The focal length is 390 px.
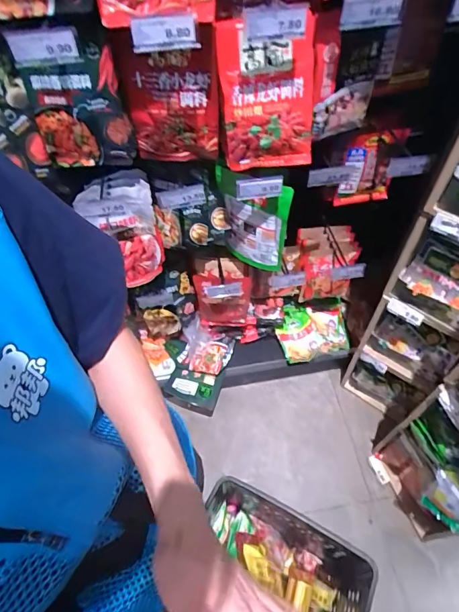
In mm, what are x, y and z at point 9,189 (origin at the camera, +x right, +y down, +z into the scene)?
(-168, -89, 298)

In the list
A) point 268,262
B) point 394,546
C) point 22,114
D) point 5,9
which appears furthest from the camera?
point 394,546

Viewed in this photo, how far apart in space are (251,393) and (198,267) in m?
0.604

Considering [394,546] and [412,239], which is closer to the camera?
[412,239]

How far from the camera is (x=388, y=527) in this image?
1268 millimetres

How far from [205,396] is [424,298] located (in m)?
0.780

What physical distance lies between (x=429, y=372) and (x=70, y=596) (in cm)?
112.5

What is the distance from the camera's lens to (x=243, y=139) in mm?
803

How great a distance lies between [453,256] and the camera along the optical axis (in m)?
0.968

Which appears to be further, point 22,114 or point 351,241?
point 351,241

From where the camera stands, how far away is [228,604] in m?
0.282

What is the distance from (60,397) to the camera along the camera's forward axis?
0.351 metres

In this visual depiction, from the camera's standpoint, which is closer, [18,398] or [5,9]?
[18,398]

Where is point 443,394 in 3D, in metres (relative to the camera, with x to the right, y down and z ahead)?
(0.495, 0.204, 0.904)

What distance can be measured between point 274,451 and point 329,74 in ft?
4.039

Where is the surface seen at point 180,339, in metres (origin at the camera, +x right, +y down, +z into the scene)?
(-0.193, 0.130, 1.532)

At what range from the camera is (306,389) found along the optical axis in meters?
1.571

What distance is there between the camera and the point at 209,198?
1052 millimetres

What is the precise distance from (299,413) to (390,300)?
66.8 cm

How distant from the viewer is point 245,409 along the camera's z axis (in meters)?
1.558

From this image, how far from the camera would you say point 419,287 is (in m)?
1.014

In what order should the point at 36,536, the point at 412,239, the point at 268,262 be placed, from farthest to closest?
the point at 268,262
the point at 412,239
the point at 36,536

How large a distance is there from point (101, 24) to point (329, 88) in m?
0.432
